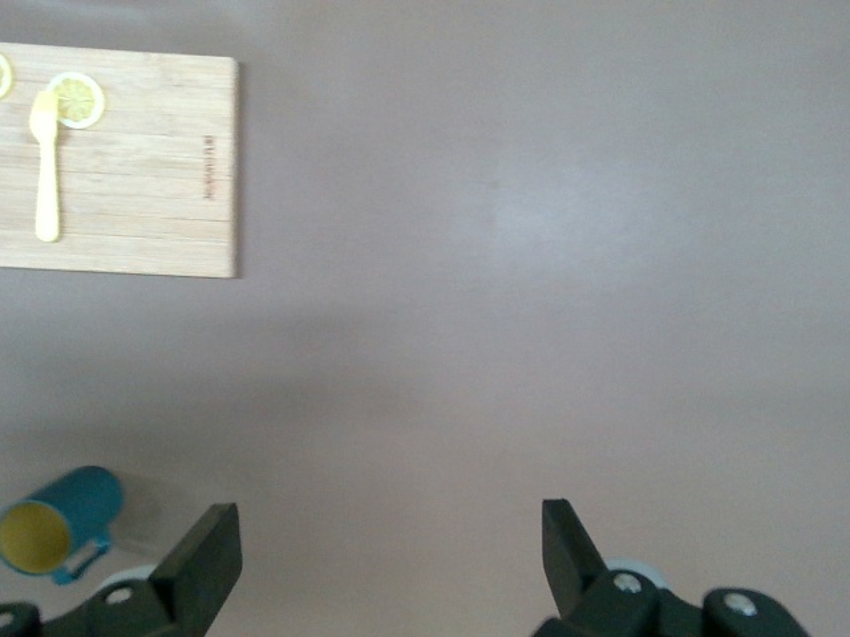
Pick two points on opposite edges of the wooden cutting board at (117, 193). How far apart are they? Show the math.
Actual size ≈ 23.9 cm
Edge pixels: (117, 272), (119, 50)
Size in the image = √((119 − 117)² + (272 − 50)²) = 222 px
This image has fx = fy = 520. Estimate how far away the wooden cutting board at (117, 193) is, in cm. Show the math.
Distance = focal length × actual size / size in the image = 520 × 23.9 / 222 = 56.0 cm
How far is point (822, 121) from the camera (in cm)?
57.6
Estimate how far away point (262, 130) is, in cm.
57.7
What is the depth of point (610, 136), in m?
0.578
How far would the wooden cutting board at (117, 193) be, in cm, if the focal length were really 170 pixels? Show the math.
Distance = focal length × actual size / size in the image = 170 × 23.9 / 222 = 18.3 cm
